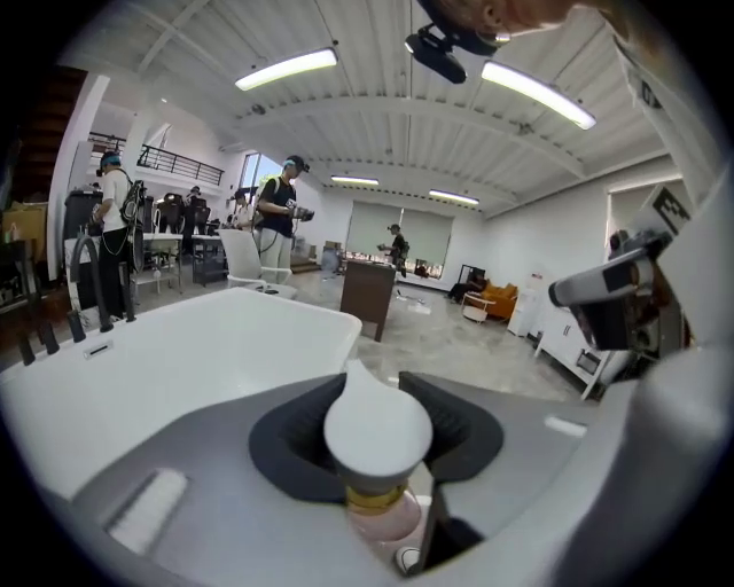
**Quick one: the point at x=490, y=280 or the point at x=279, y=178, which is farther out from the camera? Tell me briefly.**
The point at x=490, y=280, it's more distant.

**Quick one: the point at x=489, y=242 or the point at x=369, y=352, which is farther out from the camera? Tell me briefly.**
The point at x=489, y=242, it's more distant.

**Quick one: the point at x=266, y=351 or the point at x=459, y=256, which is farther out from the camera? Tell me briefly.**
The point at x=459, y=256, it's more distant.

